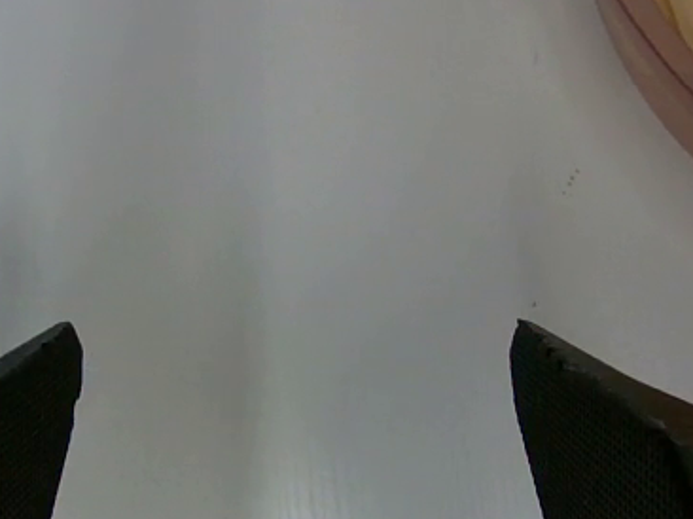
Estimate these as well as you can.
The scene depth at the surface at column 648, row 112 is 355 mm.
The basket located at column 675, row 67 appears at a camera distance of 253 mm.
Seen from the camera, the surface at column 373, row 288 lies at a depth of 366 mm.
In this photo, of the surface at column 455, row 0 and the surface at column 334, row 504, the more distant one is the surface at column 455, row 0.
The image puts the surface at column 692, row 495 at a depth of 84 mm.
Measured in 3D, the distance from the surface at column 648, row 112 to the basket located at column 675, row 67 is 108 mm.
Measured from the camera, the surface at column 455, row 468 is 333 mm away.
